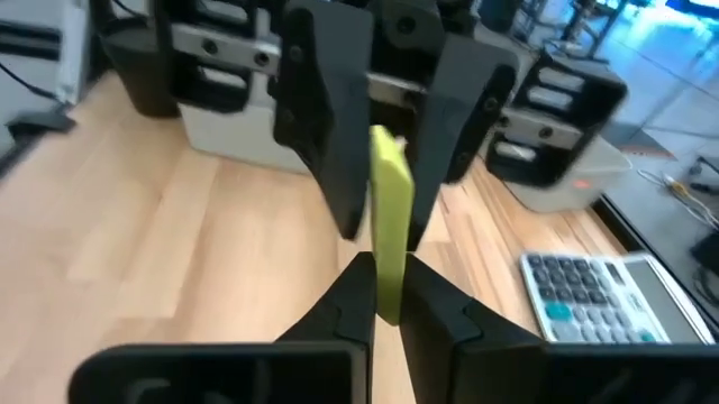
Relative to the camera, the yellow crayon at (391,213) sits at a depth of 85 millimetres.
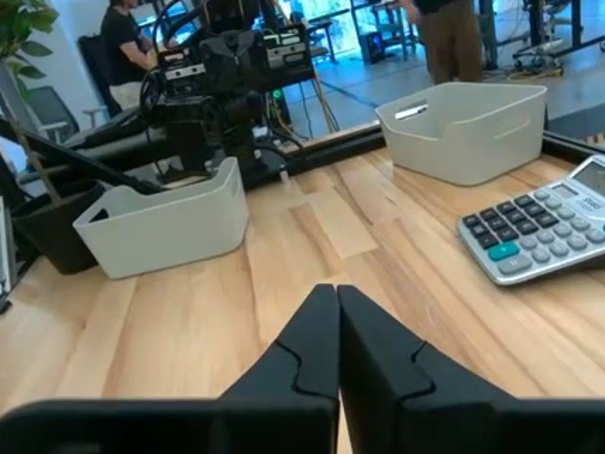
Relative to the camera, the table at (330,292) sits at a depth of 100 millimetres.
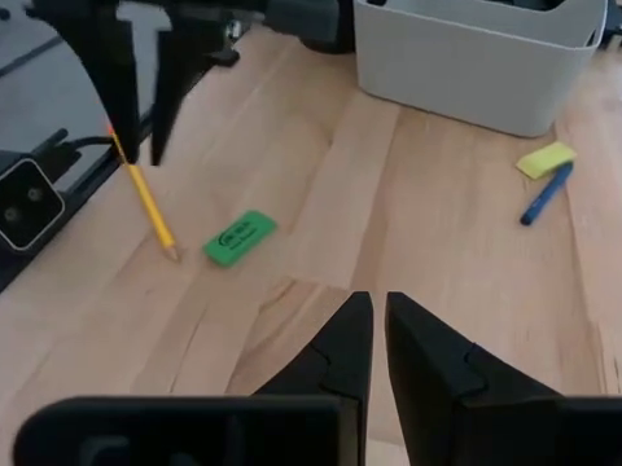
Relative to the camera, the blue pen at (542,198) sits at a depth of 286 millimetres.
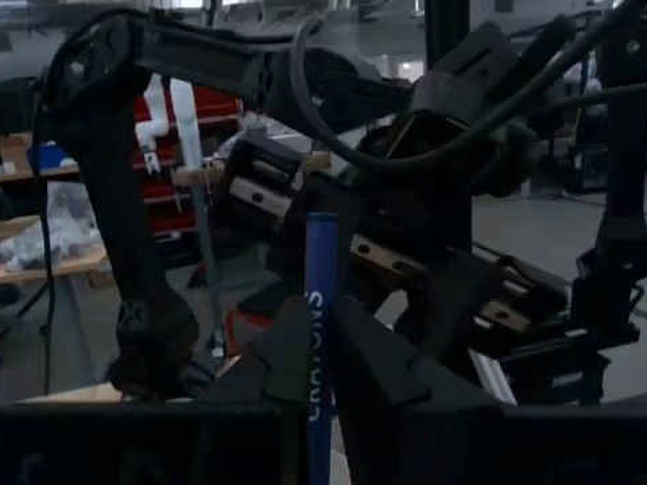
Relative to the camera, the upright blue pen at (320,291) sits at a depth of 100 millimetres.
